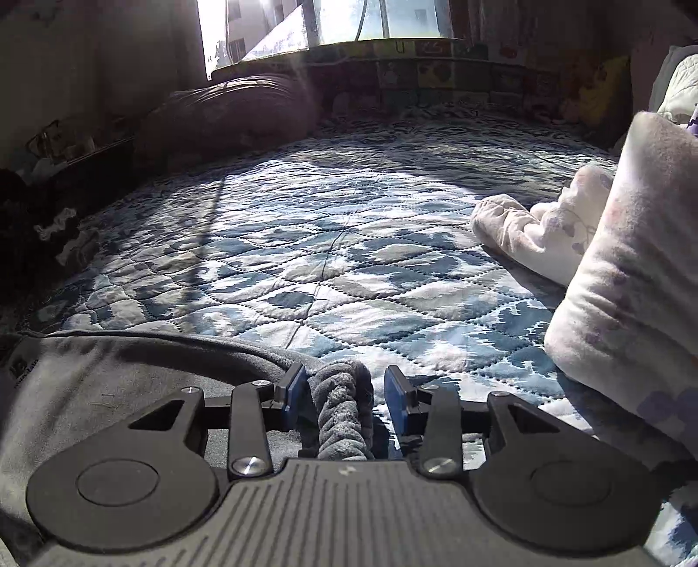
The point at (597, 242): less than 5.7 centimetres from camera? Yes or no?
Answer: No
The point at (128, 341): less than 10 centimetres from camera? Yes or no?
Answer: No
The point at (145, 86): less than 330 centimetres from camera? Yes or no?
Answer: Yes
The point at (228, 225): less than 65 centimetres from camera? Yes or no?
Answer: Yes
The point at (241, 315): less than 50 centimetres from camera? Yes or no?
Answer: Yes
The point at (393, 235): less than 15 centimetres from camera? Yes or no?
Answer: No
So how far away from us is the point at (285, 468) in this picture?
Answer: Around 5.6 centimetres.
